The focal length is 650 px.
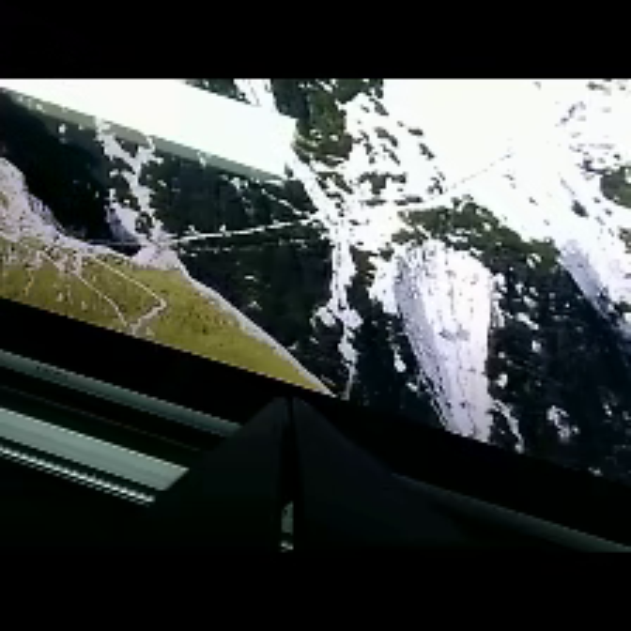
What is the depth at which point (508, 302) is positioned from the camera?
0.35m

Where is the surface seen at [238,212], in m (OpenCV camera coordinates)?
(-0.021, -0.078, 0.368)

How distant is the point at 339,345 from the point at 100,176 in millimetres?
172

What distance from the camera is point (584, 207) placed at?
0.33 meters

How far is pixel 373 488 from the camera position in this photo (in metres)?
0.12

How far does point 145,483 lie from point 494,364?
250mm

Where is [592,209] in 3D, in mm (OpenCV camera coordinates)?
(162, -71, 329)

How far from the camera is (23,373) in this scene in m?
0.45

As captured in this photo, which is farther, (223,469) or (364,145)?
(364,145)

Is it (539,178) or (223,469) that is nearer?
(223,469)

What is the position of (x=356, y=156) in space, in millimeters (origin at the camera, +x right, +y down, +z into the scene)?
(44, -104, 345)

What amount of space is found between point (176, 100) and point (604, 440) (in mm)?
308

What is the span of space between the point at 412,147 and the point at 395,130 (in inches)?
0.49

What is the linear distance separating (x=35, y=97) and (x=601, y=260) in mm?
323

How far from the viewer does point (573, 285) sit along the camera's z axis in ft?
1.12

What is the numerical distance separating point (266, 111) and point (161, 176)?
0.231 feet

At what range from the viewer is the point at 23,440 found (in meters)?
0.47

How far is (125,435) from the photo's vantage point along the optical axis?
1.467 ft

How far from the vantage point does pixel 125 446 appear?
451 mm

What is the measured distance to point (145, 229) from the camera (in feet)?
1.26
